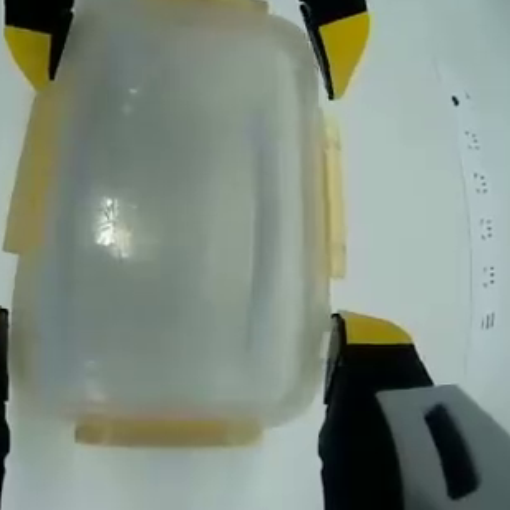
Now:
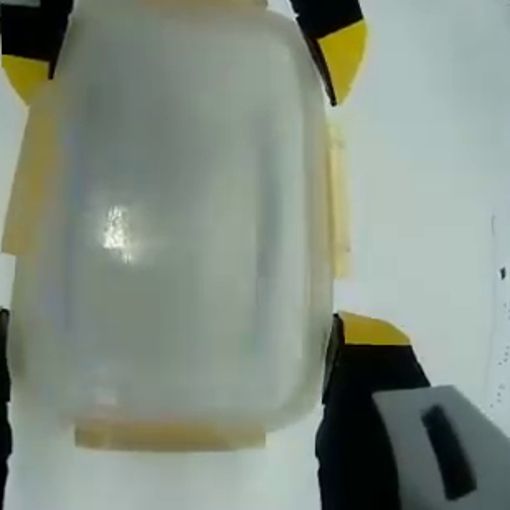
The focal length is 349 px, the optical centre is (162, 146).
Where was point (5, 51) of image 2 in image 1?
moved
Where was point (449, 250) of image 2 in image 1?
[387, 61]
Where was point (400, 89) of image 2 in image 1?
out of view
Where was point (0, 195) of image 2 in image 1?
hidden
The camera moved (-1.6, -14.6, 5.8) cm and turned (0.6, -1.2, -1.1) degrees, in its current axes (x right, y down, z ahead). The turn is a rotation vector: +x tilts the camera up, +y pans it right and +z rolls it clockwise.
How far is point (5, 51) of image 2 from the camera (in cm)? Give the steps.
Same point in image 1: it moved, so can't triangulate
Estimated depth ≈ 12.3 cm
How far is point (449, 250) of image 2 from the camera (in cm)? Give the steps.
Same point in image 1: (387, 61)
Lens distortion: too large to triangulate
Estimated depth ≈ 18.8 cm
